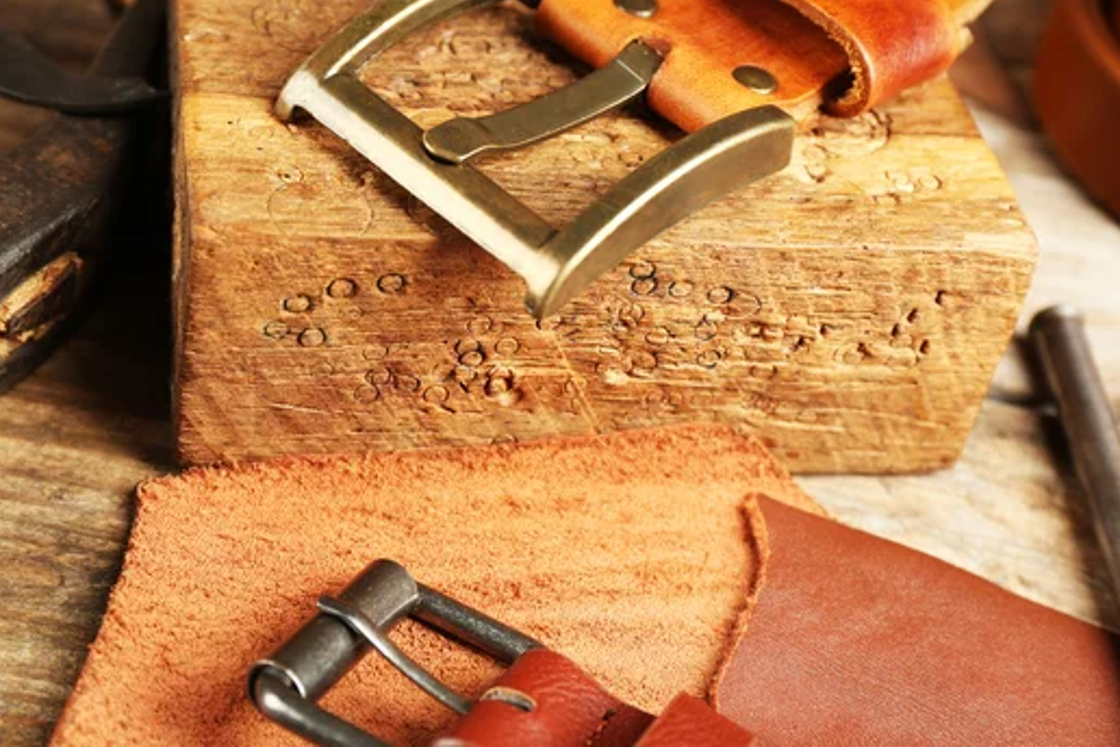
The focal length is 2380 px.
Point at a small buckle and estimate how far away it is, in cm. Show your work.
Position in the image: (522, 127)
Edge pixels: (304, 61), (760, 179)
Size in the image = sqrt((760 - 304)^2 + (179 - 61)^2) = 471 px
True size: about 6.6 cm
Distance from the camera = focal length * true size / size in the image = 2380 * 6.6 / 471 = 33.4 cm
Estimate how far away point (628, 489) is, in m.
0.360
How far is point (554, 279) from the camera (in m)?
0.319
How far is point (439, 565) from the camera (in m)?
0.345
